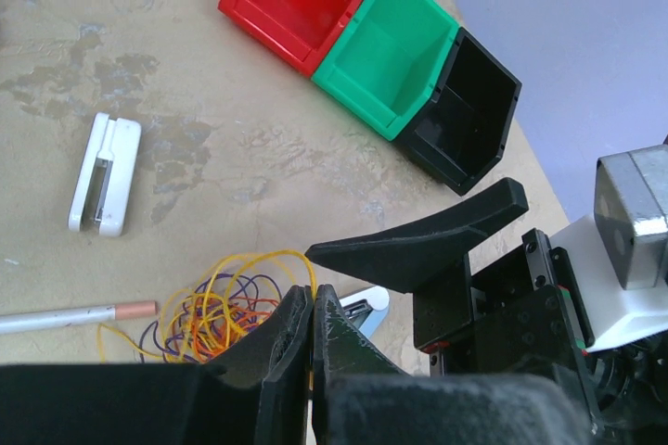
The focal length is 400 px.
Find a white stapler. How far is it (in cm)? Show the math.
Location: (101, 197)
Endpoints: (95, 223), (116, 119)
Apparent size = sqrt((116 - 95)^2 + (223 - 119)^2) = 106 px
Physical size: about 9.3 cm
Depth = focal length * physical size / apparent size = 400 * 9.3 / 106 = 35.1 cm
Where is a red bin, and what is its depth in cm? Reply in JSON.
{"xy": [303, 19], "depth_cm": 49.9}
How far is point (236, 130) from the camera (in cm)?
42.2
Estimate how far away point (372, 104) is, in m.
0.463
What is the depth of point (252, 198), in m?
0.413
